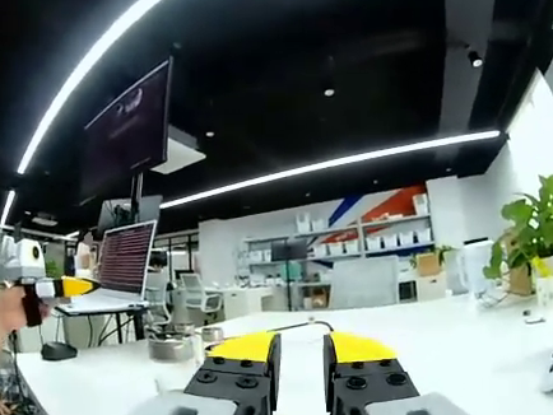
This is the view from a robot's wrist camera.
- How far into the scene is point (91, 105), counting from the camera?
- 259.8 centimetres
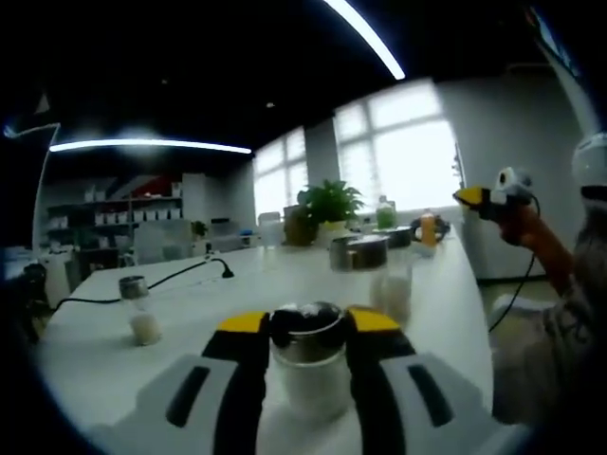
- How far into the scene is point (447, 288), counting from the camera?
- 28.0 centimetres
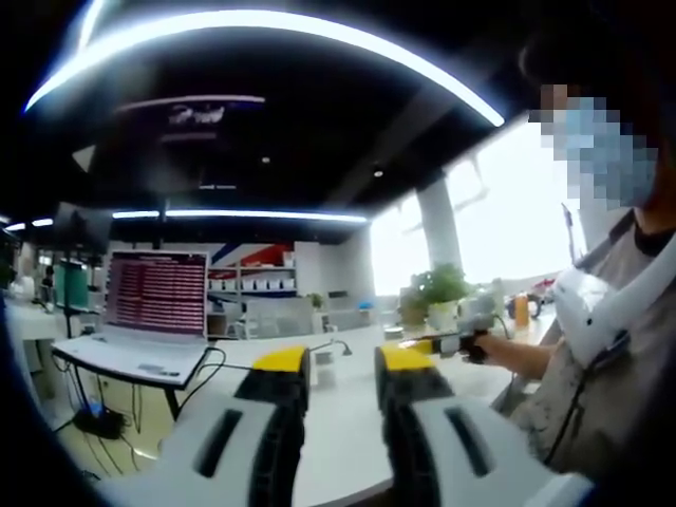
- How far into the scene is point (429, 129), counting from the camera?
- 230.5 centimetres
